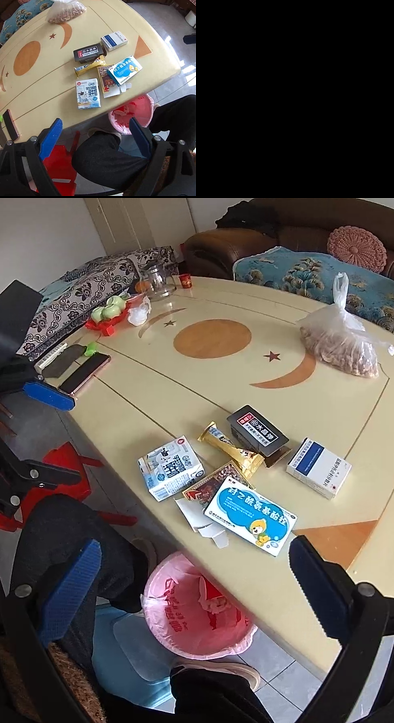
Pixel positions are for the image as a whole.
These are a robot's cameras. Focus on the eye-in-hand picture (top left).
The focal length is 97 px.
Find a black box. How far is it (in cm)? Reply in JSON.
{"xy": [88, 52], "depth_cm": 30.6}
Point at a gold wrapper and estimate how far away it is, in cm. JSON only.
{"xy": [90, 66], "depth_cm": 29.7}
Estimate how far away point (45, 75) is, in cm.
34.1
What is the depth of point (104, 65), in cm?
30.1
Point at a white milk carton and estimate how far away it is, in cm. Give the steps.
Position in the image: (88, 95)
Opposite edges: (86, 79), (89, 108)
Size in pixels = √((89 − 86)² + (108 − 79)²) = 29 px
Actual size ≈ 8.2 cm
Distance = focal length × actual size / size in pixels = 97 × 8.2 / 29 = 27.4 cm
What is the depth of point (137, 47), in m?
0.321
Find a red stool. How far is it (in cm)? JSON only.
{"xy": [58, 164], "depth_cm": 48.2}
